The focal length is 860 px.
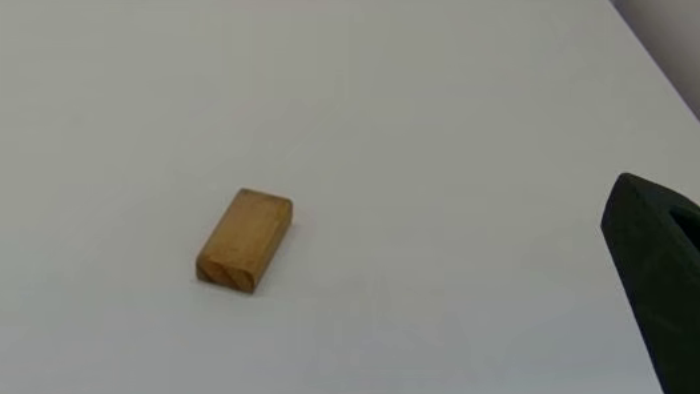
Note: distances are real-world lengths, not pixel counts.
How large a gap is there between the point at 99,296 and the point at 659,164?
30.8 centimetres

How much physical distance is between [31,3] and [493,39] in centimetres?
32.2

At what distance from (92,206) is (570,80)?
313mm

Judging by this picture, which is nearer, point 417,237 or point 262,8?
point 417,237

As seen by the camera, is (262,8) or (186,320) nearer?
(186,320)

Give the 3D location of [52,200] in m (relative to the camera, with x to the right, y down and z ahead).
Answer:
(-0.148, 0.001, 0.410)

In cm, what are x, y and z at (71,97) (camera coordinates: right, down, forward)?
(-16.5, -5.9, 49.3)

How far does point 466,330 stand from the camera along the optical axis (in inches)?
14.58

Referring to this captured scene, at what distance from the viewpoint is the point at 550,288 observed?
0.40 m

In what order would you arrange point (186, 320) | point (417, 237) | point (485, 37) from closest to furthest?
point (186, 320) → point (417, 237) → point (485, 37)

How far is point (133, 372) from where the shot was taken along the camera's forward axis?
32.7 centimetres

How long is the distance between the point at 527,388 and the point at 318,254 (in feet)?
0.35

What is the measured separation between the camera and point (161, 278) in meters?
0.37

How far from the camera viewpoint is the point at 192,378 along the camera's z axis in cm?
32.9

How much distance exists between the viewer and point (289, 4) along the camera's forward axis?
624 mm

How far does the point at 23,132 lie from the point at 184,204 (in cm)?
11.2

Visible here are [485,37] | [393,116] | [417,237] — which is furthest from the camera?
[485,37]

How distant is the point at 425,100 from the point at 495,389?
0.23 metres

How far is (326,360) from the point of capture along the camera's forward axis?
0.35 meters

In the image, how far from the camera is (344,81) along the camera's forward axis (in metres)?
0.54

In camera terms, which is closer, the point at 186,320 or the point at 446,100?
the point at 186,320

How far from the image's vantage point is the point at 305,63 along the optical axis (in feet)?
1.82

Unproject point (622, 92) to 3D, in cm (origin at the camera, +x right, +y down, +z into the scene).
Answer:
(16.0, -6.2, 56.1)
